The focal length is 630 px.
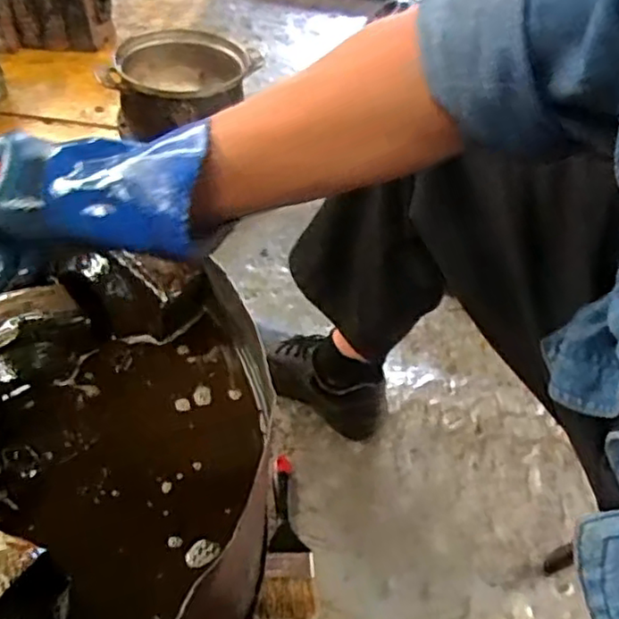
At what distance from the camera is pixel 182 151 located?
1.246ft

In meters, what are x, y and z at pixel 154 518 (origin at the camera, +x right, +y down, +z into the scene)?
(-0.121, 0.162, 0.480)

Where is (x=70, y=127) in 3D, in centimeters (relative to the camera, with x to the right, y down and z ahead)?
(-63.1, -48.0, 162.3)

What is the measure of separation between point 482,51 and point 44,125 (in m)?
1.500

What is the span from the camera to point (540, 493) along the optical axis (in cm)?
89.4

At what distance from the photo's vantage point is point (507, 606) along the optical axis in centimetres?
77.8

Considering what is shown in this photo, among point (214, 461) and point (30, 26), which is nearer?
point (214, 461)

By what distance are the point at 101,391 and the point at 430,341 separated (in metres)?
0.685

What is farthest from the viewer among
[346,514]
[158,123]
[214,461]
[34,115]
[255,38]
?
[255,38]

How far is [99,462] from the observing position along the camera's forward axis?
0.509 meters

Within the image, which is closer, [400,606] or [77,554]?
[77,554]

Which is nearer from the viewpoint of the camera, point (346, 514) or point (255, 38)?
point (346, 514)

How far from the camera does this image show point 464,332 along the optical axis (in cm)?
111.1

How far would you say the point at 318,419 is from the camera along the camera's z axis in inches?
36.58

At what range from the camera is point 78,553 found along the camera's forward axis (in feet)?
1.482

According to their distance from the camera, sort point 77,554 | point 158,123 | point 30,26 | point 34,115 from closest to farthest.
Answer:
point 77,554 → point 158,123 → point 34,115 → point 30,26

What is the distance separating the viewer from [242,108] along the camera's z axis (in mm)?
395

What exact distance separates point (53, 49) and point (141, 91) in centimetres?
104.3

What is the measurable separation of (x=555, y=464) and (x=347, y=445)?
29.2cm

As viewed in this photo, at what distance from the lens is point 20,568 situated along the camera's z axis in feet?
1.271

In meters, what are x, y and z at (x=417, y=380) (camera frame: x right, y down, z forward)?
(0.175, 0.116, 1.047)

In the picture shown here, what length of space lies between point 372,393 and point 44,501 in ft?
1.646

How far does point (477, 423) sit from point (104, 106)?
1.261 meters
